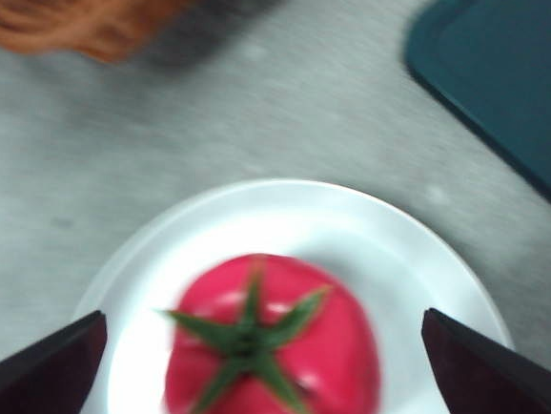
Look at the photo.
[request] What's the distance between the gripper's fingertips and the tomato at 271,355?
[reply] 13 millimeters
